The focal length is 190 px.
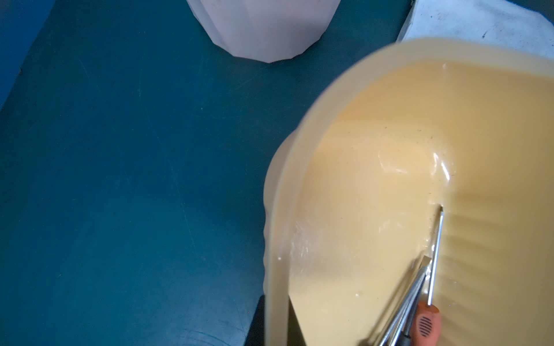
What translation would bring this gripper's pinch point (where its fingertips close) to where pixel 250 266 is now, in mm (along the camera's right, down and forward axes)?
(-21, 22, 79)

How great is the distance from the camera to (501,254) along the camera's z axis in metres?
0.13

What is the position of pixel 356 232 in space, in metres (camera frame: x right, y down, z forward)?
(0.060, 0.036, 0.141)

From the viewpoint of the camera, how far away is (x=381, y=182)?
0.14 meters

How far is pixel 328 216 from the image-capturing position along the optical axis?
13.8 centimetres

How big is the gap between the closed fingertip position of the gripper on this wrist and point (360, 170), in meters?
0.09

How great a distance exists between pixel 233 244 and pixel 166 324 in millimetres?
84

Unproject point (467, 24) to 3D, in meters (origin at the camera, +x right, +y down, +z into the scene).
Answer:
(0.201, -0.152, 0.202)

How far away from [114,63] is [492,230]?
0.34 metres

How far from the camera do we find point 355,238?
0.462 feet

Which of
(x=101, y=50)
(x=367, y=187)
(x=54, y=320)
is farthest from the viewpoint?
(x=101, y=50)

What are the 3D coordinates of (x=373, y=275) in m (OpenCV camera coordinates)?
(0.074, 0.067, 0.145)

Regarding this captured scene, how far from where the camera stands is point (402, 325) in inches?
5.75

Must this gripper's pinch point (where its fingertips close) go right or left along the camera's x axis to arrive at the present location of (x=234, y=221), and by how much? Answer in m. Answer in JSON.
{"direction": "left", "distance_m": 0.037}

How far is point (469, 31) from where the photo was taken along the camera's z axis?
0.20 m

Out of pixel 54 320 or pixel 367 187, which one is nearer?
pixel 367 187

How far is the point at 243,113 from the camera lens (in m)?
0.19

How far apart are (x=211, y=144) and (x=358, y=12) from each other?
20.3 cm

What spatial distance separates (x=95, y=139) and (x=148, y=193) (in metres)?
0.07

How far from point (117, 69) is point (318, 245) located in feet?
0.79

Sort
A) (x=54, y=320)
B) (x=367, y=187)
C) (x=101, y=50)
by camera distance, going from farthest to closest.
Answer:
(x=101, y=50)
(x=54, y=320)
(x=367, y=187)

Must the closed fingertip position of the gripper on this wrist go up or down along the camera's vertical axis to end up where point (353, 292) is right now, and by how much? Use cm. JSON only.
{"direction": "down", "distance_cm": 2.7}

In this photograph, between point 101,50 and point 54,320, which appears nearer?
point 54,320

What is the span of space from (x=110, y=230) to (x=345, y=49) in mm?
280

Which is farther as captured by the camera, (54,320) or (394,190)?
(54,320)

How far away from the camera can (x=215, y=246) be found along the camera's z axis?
0.574 feet

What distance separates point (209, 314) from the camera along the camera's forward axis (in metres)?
0.17
